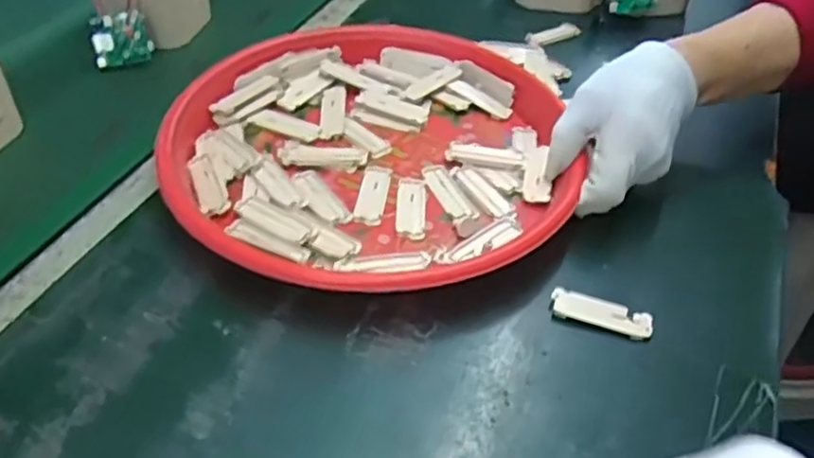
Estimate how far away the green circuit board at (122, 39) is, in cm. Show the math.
Opposite edges: (93, 52), (153, 41)
Real size ≈ 5.3 cm
Size in the image = sqrt((153 - 93)^2 + (52 - 41)^2) = 61 px
Focal length ≈ 690 px
Depth = focal length * real size / size in the image = 690 * 5.3 / 61 = 60.0 cm
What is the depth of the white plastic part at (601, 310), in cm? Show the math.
Opposite edges: (550, 299), (653, 329)
Real size ≈ 6.5 cm
Size in the image = sqrt((653 - 550)^2 + (329 - 299)^2) = 107 px
Depth = focal length * real size / size in the image = 690 * 6.5 / 107 = 41.9 cm
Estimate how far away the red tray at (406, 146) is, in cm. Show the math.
Opposite edges: (156, 157), (589, 157)
Real size ≈ 31.8 cm
Size in the image = 589 - 156 = 433 px
Depth = focal length * real size / size in the image = 690 * 31.8 / 433 = 50.7 cm
